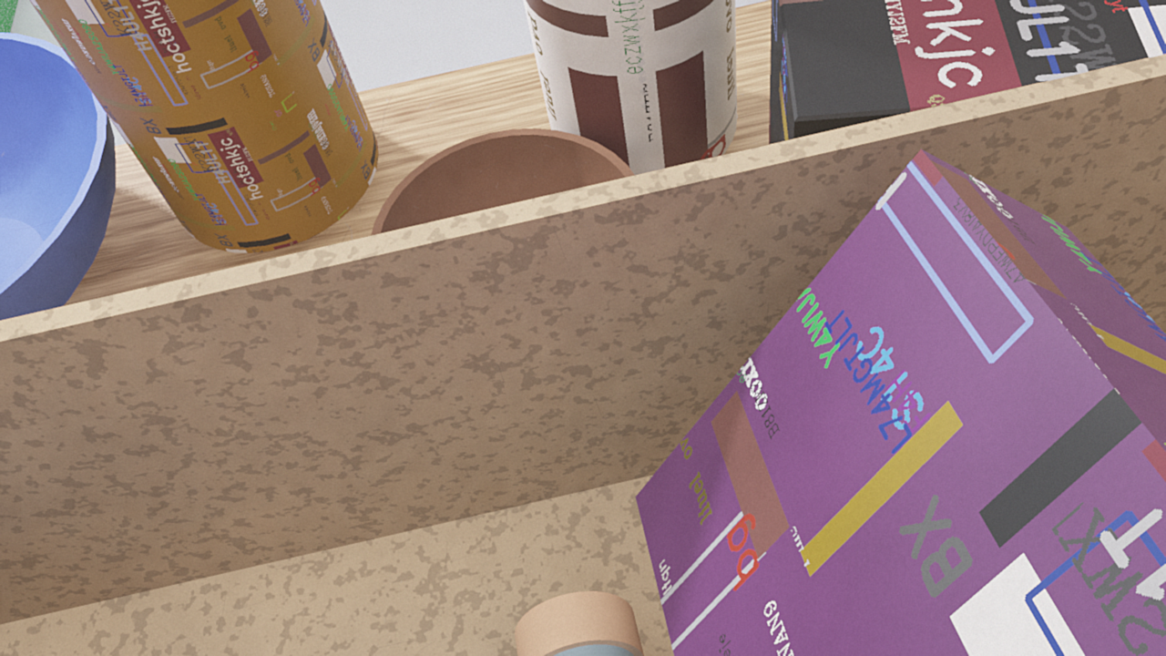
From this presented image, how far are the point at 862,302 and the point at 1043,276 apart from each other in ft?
0.103

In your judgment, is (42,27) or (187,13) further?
(42,27)

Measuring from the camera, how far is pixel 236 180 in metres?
0.338

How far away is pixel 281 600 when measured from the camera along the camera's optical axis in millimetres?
291

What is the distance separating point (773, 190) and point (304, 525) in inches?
6.31

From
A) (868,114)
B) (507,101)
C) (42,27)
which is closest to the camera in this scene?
(868,114)

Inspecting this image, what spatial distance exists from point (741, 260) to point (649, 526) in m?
0.061

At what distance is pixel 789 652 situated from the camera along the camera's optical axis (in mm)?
166

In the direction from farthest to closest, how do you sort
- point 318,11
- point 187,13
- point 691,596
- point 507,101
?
point 507,101, point 318,11, point 187,13, point 691,596

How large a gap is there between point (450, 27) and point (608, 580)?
1363 millimetres

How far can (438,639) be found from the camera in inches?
10.97

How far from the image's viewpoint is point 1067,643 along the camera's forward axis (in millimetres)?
124

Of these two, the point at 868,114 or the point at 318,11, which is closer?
the point at 868,114

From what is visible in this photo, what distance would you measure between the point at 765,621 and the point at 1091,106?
0.123 m

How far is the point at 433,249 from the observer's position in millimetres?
206

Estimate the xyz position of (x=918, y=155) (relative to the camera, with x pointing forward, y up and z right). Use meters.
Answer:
(0.177, 0.030, 0.058)

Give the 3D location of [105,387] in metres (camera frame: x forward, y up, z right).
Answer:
(0.222, -0.013, -0.102)

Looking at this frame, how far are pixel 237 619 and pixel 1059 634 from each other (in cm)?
23.0

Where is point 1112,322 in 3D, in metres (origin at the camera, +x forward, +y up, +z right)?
(0.155, 0.001, 0.080)

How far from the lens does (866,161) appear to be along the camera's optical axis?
20.8 cm

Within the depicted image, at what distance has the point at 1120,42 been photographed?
0.803 feet

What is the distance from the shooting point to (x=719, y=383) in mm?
265

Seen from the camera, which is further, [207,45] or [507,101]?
[507,101]
